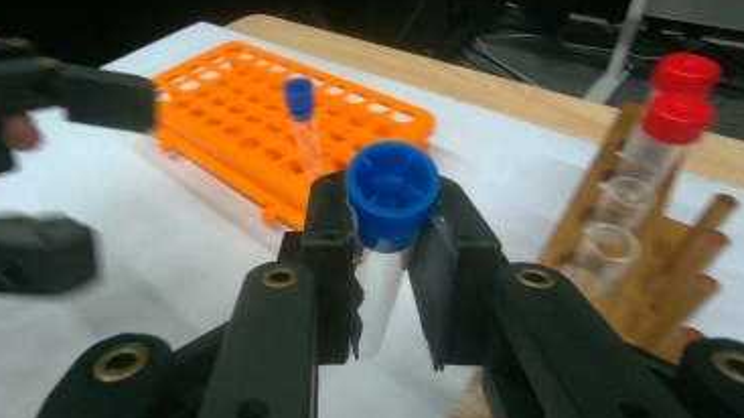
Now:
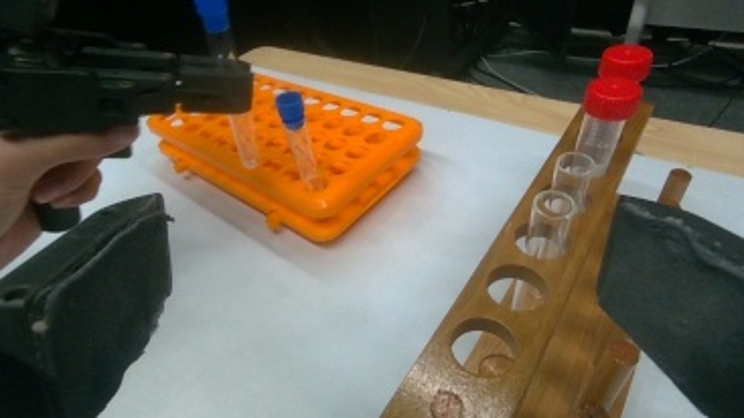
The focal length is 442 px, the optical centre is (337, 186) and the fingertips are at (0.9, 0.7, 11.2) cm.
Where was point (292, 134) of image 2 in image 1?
[296, 123]
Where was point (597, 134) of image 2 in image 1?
[644, 154]
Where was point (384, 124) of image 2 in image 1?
[393, 115]
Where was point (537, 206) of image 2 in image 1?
[592, 242]
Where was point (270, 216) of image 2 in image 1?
[266, 209]
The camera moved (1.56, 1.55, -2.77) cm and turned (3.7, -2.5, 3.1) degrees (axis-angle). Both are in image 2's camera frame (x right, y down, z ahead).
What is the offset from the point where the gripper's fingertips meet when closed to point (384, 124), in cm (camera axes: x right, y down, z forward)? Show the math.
Same point in image 1: (393, 115)
Lens distortion: small
With the camera's turn undone = (393, 115) rotated by (-3.7, 2.5, -3.1) degrees = (409, 140)
Disparity in x = 409 - 384 = 25 px
Pixels from centre = 409 - 337 = 72 px
Depth = (focal length × move right - pixels from centre × move ahead) / disparity = (442 × 1.56 - 72 × (-2.77)) / 25 = (689.52 - (-199.44)) / 25 = 888.96 / 25 = 35.6 cm
Right of the camera = (x - centre x) × depth / focal length = (384 - 337) × 35.6 / 442 = 3.8 cm
Down from the camera = (y - centre y) × depth / focal length = (124 - 186) × 35.6 / 442 = -5.0 cm
Offset = (right, down, depth) - fingertips = (3.8, -5.0, 35.6) - (0.9, 0.7, 11.2) = (2.9, -5.7, 24.4) cm
If I closed now, would that point be between the fingertips? no
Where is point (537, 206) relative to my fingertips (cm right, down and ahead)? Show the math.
Same point in image 1: (592, 242)
Lens distortion: small
With the camera's turn undone = (592, 242) rotated by (-3.7, 2.5, -3.1) degrees = (625, 258)
Disparity in x = 625 - 537 = 88 px
Pixels from centre = 625 - 337 = 288 px
Depth = (focal length × move right - pixels from centre × move ahead) / disparity = (442 × 1.56 - 288 × (-2.77)) / 88 = (689.52 - (-797.76)) / 88 = 1487.28 / 88 = 16.9 cm
Right of the camera = (x - centre x) × depth / focal length = (537 - 337) × 16.9 / 442 = 7.6 cm
Down from the camera = (y - centre y) × depth / focal length = (206 - 186) × 16.9 / 442 = 0.8 cm
Offset = (right, down, depth) - fingertips = (7.6, 0.8, 16.9) - (0.9, 0.7, 11.2) = (6.7, 0.1, 5.7) cm
If I closed now, would that point be between the fingertips? no
